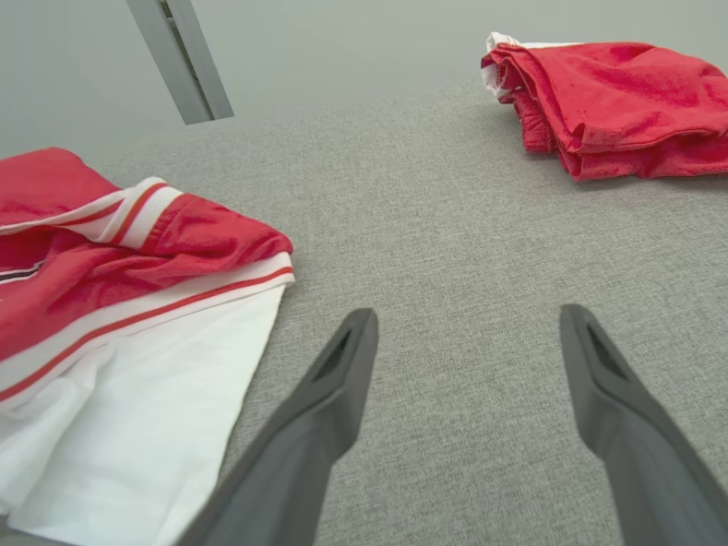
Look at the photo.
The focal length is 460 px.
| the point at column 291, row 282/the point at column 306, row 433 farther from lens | the point at column 291, row 282 |
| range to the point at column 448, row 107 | 38.4 centimeters |
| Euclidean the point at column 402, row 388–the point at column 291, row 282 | 8.5 centimeters |
